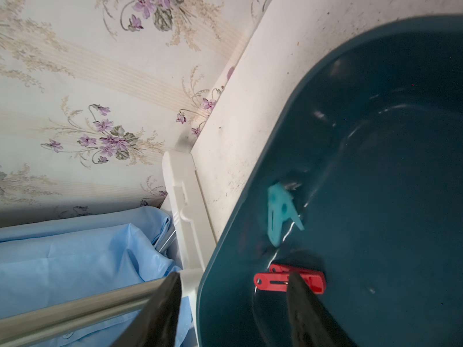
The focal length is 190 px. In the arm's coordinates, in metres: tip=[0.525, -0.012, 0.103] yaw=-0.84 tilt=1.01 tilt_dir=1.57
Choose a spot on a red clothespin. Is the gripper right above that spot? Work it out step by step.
Red clothespin: at (271, 281)
Spot straight below the gripper: (322, 253)
Error right in the picture ≈ -0.035 m
Error up in the picture ≈ -0.026 m
Picture right, in the arm's axes = (cos(yaw), sin(yaw)) = (cos(-0.84), sin(-0.84)) = (0.667, -0.745)
Picture up, in the arm's axes = (-sin(yaw), cos(yaw)) = (0.745, 0.667)
Move = error right × picture right + error up × picture up = -0.035 × (0.667, -0.745) + (-0.026) × (0.745, 0.667) = (-0.043, 0.009) m
New position = tip + move = (0.525, -0.012) + (-0.043, 0.009) = (0.482, -0.003) m
Length of the move = √((-0.043)² + 0.009²) = 0.044 m
Lined up (within 0.02 m)? 0.044 ≥ 0.02, so no
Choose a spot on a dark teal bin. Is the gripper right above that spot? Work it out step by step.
Dark teal bin: at (387, 147)
Spot straight below the gripper: (322, 253)
Error right in the picture ≈ 0.048 m
Error up in the picture ≈ 0.070 m
Picture right, in the arm's axes = (cos(yaw), sin(yaw)) = (cos(-0.84), sin(-0.84)) = (0.667, -0.745)
Picture up, in the arm's axes = (-sin(yaw), cos(yaw)) = (0.745, 0.667)
Move = error right × picture right + error up × picture up = 0.048 × (0.667, -0.745) + 0.070 × (0.745, 0.667) = (0.084, 0.011) m
New position = tip + move = (0.525, -0.012) + (0.084, 0.011) = (0.609, -0.001) m
Length of the move = √(0.084² + 0.011²) = 0.085 m
Lined up (within 0.02 m)? 0.085 ≥ 0.02, so no
